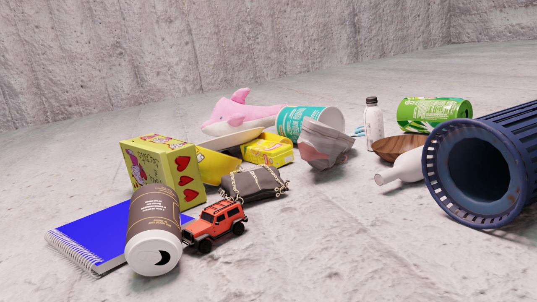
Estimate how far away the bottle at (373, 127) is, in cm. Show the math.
Opposite edges: (367, 97), (372, 151)
True span ≈ 11.8 cm
Span in the image = √((372 − 367)² + (151 − 97)²) = 54 px
Focal length ≈ 380 px
Distance = focal length × true span ÷ span in the image = 380 × 11.8 ÷ 54 = 83.0 cm
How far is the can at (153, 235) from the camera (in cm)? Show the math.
Opposite edges: (161, 183), (150, 276)
True span ≈ 13.0 cm
Span in the image = √((161 − 150)² + (276 − 183)²) = 94 px
Distance = focal length × true span ÷ span in the image = 380 × 13.0 ÷ 94 = 52.6 cm
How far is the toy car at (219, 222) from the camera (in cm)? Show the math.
Opposite edges: (183, 242), (243, 210)
True span ≈ 10.0 cm
Span in the image = √((243 − 183)² + (242 − 210)²) = 68 px
Distance = focal length × true span ÷ span in the image = 380 × 10.0 ÷ 68 = 55.9 cm
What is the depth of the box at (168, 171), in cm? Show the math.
Opposite edges: (161, 135), (181, 211)
True span ≈ 15.6 cm
Span in the image = √((181 − 161)² + (211 − 135)²) = 79 px
Distance = focal length × true span ÷ span in the image = 380 × 15.6 ÷ 79 = 75.0 cm
